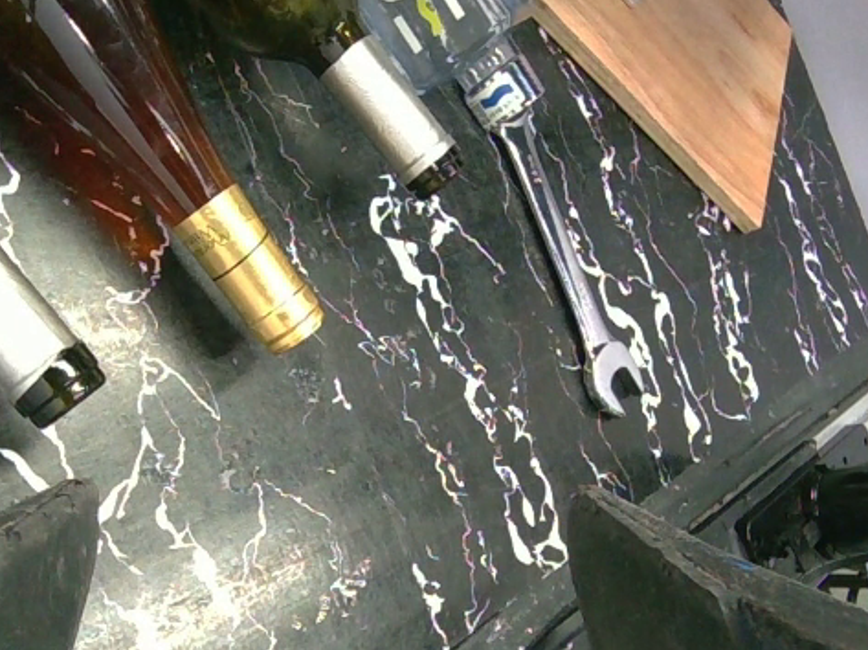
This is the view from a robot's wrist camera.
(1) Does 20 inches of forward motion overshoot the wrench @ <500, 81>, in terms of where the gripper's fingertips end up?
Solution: Yes.
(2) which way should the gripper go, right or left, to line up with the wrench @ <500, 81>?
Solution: Right.
